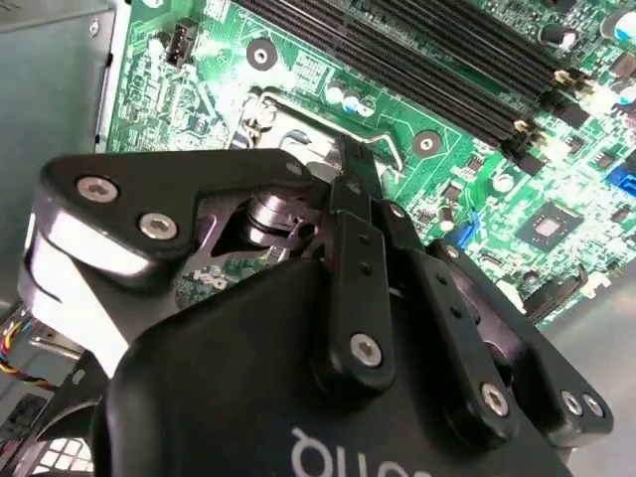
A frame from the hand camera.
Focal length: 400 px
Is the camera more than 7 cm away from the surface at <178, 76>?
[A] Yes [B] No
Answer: [A] Yes
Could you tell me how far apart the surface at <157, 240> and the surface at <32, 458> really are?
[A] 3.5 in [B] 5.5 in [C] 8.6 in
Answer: [B] 5.5 in
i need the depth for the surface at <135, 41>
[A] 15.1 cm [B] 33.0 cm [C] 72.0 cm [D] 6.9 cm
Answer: [A] 15.1 cm
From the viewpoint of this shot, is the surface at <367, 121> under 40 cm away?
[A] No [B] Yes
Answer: [B] Yes
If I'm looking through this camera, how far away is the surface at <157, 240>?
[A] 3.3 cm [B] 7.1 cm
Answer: [B] 7.1 cm
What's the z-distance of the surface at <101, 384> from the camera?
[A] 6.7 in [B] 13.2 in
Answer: [A] 6.7 in
